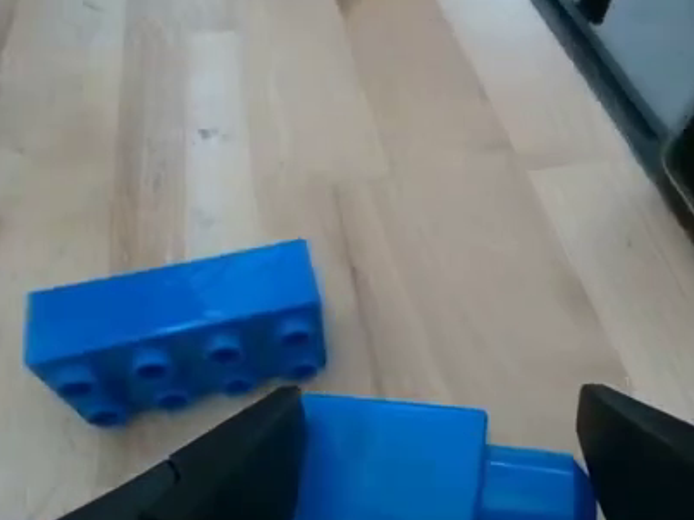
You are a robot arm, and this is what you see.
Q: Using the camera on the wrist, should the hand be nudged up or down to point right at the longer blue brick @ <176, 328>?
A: up
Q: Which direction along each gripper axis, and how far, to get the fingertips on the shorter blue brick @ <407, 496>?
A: 0.006 m to the left; 0.009 m down; 0.017 m back
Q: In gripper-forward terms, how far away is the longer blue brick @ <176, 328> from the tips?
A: about 0.012 m
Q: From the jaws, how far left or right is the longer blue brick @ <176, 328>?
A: 0.054 m to the left
